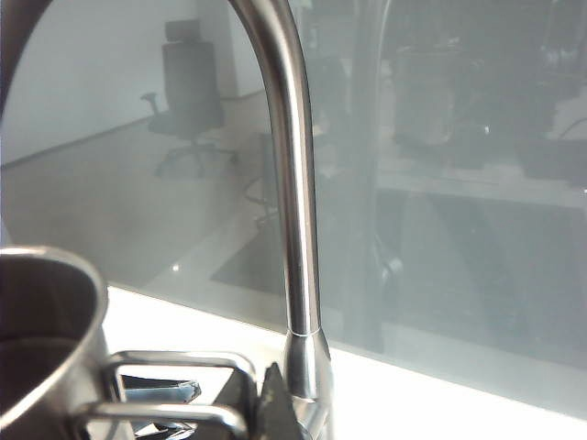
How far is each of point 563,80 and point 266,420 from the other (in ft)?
0.816

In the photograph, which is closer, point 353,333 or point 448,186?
point 448,186

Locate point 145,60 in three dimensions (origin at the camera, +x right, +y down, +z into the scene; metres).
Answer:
(-0.123, -0.127, 0.335)

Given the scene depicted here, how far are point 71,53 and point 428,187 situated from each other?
1.049 ft

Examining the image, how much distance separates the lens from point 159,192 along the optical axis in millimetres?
397

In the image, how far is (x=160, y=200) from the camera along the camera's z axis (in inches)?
15.80

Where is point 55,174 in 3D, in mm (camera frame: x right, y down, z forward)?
(-257, -47, 443)

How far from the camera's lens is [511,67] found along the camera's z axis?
0.795 feet

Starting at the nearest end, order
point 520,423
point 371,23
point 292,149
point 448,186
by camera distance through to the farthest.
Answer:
point 292,149, point 371,23, point 448,186, point 520,423

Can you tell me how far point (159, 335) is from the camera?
1.471 ft

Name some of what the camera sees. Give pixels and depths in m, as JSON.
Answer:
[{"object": "mug", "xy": [46, 357], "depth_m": 0.117}, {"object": "faucet pipe", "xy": [299, 211], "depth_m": 0.254}]

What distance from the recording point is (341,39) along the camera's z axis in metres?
0.271

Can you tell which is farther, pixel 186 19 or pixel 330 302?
pixel 330 302

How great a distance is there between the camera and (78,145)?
0.410m

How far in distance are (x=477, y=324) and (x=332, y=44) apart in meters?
0.235

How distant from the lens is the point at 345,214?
0.330 m

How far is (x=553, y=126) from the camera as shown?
24.7cm

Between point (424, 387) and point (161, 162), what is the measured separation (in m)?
0.305
